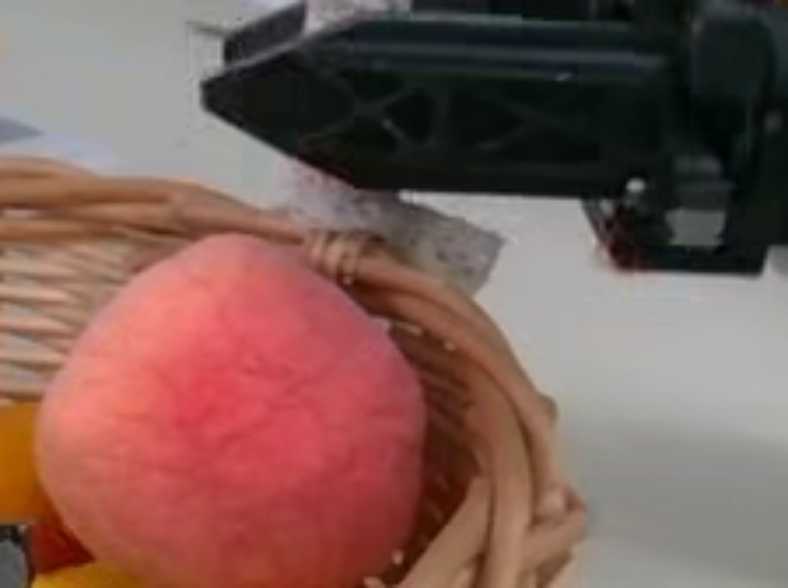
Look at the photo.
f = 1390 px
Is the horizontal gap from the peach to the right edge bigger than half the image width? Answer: yes
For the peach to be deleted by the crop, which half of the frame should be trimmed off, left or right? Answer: left
